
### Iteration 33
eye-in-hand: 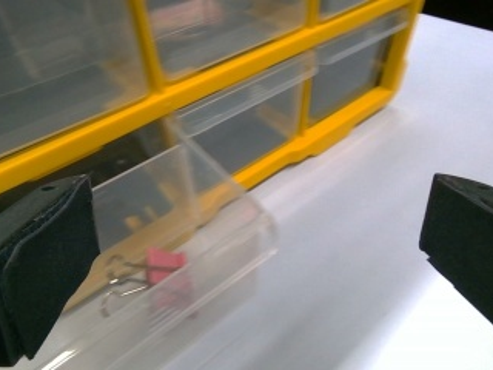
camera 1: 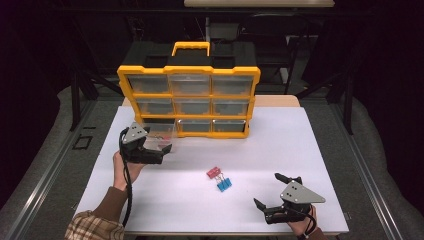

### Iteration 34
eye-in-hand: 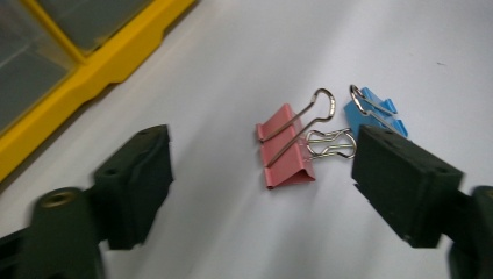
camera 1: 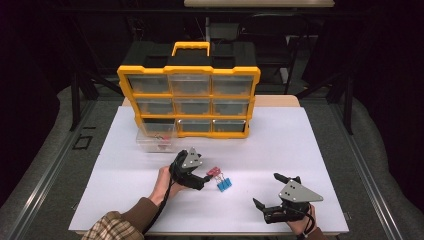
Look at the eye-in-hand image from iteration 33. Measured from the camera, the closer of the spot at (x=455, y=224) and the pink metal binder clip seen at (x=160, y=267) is the spot at (x=455, y=224).
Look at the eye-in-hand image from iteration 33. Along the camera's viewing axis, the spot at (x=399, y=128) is 34.3 cm out.
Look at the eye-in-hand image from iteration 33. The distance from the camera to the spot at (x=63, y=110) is 15.7 cm.
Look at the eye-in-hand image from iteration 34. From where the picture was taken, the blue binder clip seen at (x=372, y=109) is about 13.4 cm away.
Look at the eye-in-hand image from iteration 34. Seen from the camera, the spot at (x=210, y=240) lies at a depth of 13.3 cm.
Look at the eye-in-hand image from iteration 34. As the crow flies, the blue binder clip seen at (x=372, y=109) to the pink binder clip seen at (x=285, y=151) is 5.1 cm.
